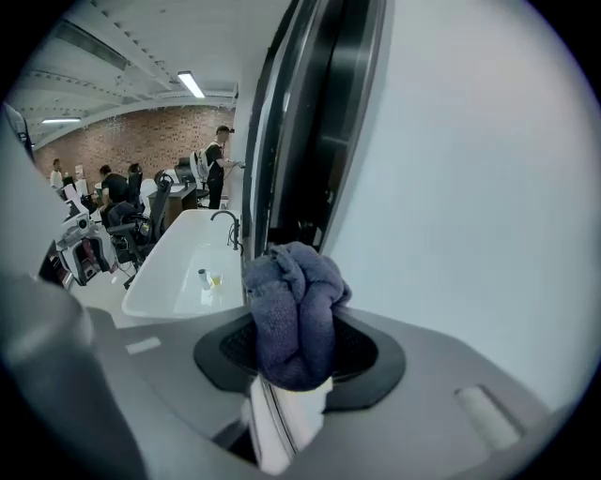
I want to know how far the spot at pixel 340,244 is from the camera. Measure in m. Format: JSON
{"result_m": 0.14}

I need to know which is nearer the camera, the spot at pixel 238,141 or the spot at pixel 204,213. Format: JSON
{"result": "spot at pixel 204,213"}

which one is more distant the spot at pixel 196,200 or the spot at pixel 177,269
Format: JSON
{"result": "spot at pixel 196,200"}

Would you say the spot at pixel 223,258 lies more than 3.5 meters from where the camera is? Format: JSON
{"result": false}

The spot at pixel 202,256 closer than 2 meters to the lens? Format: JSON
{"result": true}

